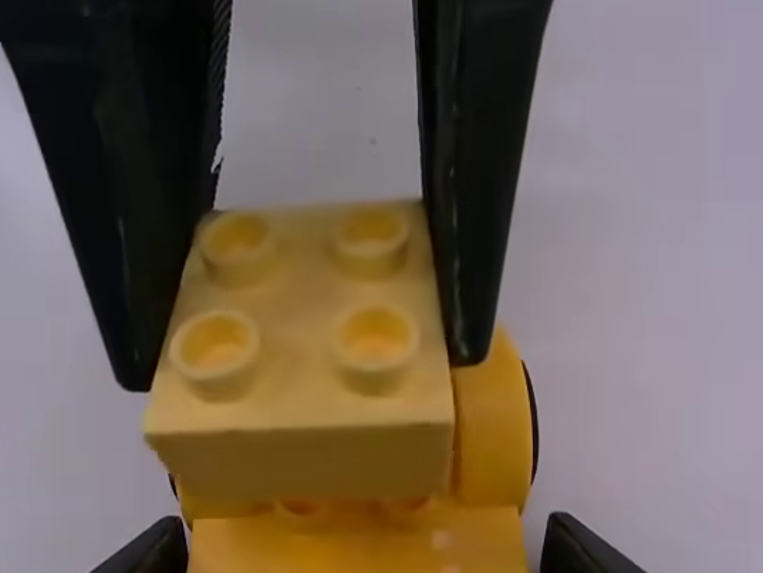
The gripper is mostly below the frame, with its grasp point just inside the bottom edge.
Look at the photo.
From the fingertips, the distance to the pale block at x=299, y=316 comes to 0.05 m.
